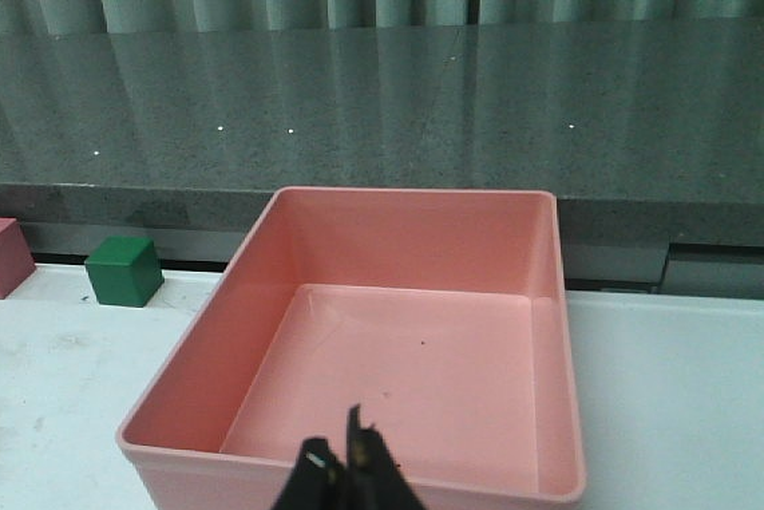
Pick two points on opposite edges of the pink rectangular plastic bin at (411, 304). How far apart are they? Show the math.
Actual size ≈ 23.6 cm
Edge pixels: (176, 345), (576, 403)
Size in the image = sqrt((576 - 176)^2 + (403 - 345)^2) = 404 px
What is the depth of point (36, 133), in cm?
78.7
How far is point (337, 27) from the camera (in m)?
1.127
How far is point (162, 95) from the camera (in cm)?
87.6
